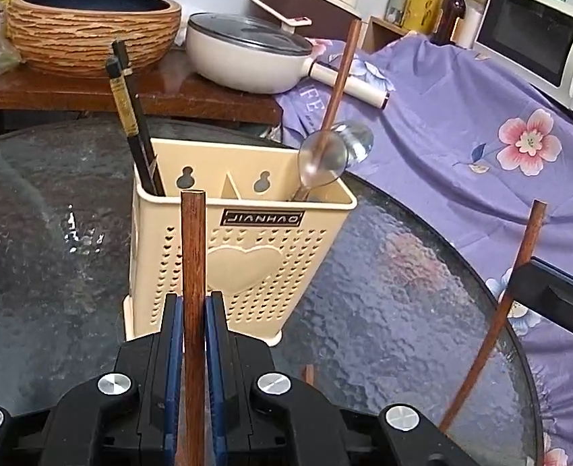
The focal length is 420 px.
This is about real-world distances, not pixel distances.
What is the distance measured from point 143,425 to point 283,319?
272 mm

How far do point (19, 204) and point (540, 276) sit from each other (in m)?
0.465

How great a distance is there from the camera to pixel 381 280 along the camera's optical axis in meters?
0.481

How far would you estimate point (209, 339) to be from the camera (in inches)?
3.83

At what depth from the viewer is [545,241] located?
712 millimetres

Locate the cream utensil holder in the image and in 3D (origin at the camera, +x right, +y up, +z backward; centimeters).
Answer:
(245, 243), at (-2.6, -0.7, -25.9)

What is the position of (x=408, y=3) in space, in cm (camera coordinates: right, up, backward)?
(42.8, 71.2, -114.7)

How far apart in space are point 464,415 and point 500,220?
0.533m

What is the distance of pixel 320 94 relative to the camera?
0.865 metres

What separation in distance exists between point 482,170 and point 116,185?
0.757 metres

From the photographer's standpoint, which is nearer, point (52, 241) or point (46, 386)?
point (46, 386)

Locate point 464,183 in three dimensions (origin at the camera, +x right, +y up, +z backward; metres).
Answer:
(0.386, 0.096, -0.825)

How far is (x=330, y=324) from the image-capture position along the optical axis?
1.315 feet

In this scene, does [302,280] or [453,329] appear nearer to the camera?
[302,280]

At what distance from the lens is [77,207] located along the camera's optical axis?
41.5cm

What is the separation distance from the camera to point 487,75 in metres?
0.924

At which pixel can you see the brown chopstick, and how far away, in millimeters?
(194, 284), 117 millimeters

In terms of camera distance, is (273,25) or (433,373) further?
(273,25)

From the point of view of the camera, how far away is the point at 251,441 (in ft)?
0.228
